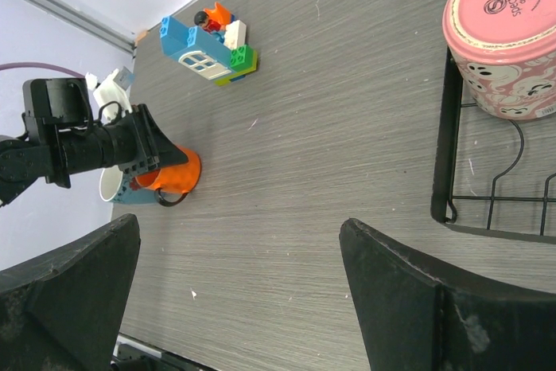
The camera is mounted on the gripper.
**Question:** Which side of the image centre has room free of the pink ceramic mug at [515, 29], right or left?
**Answer:** Left

**Question:** Suppose the image were accidentally flipped top-to-bottom. On which side of centre would the orange mug at [173, 179] then be, left or right?
**Answer:** Left

**Question:** When the orange mug at [173, 179] is dragged toward the photo's centre, which side of it trails, right or left?
**Answer:** Left

**Question:** With only the camera's flash as light, would the orange mug at [173, 179] receive more flash light than the pink ceramic mug at [515, 29]?
**Answer:** No

**Question:** Pulling the pink ceramic mug at [515, 29] to centre it in the picture: is the leading edge its right or left side?
**Answer:** Left

